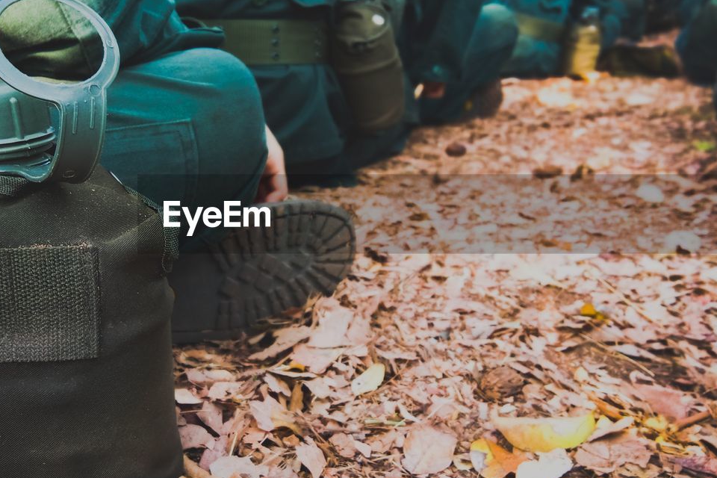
Q1. Checking: how far is the plastic ring handle on cap at pixel (64, 96) from my camera right now (centimeters)? A rough figure will do.
A1. Roughly 41 cm

Q2. Which one is closer up, the canteen pouch at pixel (32, 308) or the black boot at pixel (262, 270)?
A2. The canteen pouch

Q3. is point (188, 373) more distant from the lens than point (64, 430)
(Y/N)
A3. Y

Q4. in the picture how much farther away point (609, 431) is than the green plastic bottle cap at pixel (25, 103)
I need it in centimeters. A rough figure will do.
A4. Roughly 14 cm

